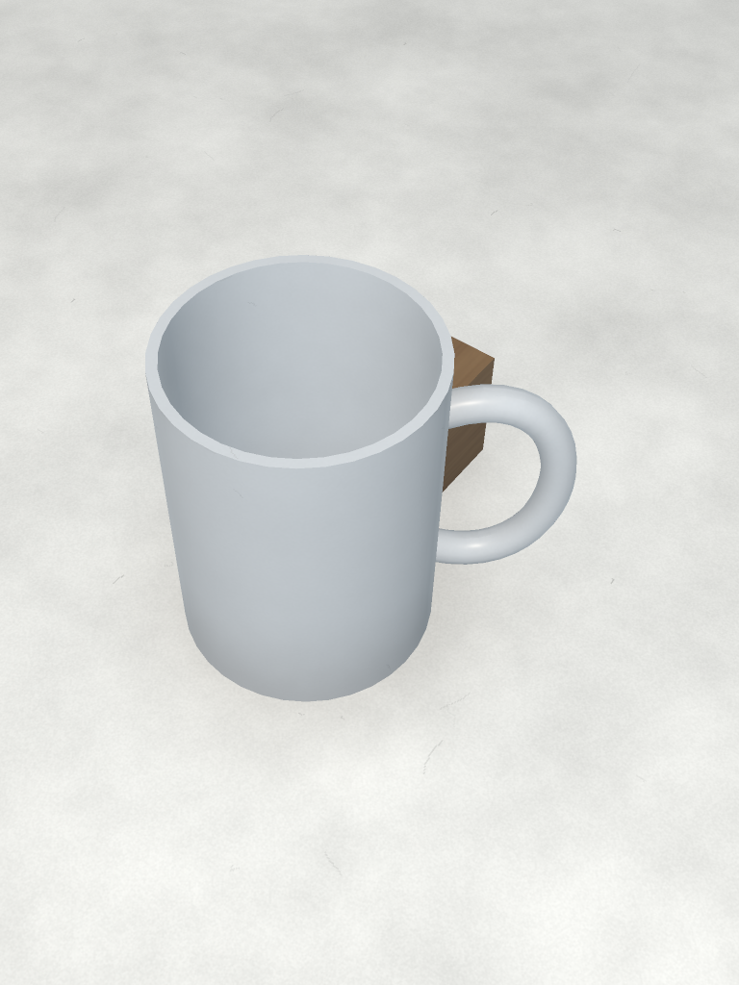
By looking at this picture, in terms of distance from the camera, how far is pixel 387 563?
0.322 meters

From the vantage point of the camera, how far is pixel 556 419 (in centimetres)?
32.4

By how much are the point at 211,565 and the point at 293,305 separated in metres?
0.075

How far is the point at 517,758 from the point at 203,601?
0.098 m

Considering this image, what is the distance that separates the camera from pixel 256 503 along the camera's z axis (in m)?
0.294

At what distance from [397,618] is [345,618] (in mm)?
21

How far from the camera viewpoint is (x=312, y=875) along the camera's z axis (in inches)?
12.86

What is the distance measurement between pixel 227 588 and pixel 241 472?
0.165 feet

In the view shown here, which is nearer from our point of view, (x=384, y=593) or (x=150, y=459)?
(x=384, y=593)

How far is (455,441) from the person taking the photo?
401 millimetres

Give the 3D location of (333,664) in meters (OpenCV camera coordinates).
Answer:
(-0.010, 0.048, 0.347)

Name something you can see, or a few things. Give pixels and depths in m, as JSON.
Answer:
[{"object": "mug", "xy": [335, 528], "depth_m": 0.302}]

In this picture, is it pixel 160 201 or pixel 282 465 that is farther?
pixel 160 201

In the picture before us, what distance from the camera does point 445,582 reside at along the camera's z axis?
1.277 feet

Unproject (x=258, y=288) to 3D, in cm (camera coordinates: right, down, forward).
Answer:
(-3.0, -5.5, 33.4)

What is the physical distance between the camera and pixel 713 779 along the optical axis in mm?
347

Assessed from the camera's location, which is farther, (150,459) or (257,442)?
(150,459)

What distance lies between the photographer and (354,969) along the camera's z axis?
1.020ft
